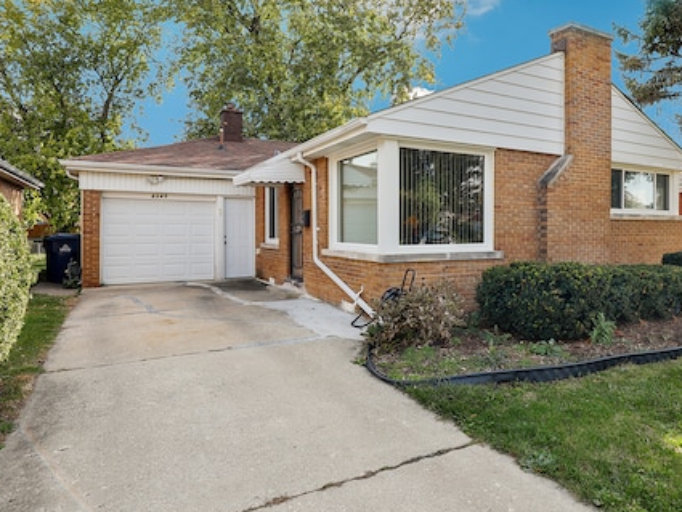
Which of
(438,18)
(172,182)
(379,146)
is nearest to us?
(379,146)

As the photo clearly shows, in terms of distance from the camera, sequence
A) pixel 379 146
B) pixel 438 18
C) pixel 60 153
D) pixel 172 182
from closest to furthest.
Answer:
pixel 379 146 < pixel 172 182 < pixel 60 153 < pixel 438 18

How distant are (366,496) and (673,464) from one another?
83.7 inches

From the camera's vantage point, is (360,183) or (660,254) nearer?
(360,183)

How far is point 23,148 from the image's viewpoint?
18.5 metres

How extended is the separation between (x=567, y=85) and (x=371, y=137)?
3960mm

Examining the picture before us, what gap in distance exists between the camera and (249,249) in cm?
1379

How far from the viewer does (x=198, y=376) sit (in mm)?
5207

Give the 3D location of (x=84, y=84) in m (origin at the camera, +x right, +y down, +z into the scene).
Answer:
(-10.27, -7.02, 20.23)

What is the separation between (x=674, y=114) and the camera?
400 inches

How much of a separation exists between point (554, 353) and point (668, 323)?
106 inches

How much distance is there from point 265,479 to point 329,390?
1.54 metres

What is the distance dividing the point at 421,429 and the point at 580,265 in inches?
147

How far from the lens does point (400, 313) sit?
5.77m

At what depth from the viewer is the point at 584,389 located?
14.7 ft

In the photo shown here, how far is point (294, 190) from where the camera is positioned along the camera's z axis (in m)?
10.8

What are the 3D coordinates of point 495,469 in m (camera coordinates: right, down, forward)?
(1.07, 1.46, 3.25)

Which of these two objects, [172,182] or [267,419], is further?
[172,182]

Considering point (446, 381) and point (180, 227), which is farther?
point (180, 227)

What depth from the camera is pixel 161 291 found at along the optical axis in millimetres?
11359

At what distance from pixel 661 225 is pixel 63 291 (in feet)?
45.9

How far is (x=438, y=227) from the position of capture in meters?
7.33

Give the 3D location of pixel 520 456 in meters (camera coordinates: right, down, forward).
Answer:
(1.30, 1.43, 3.37)
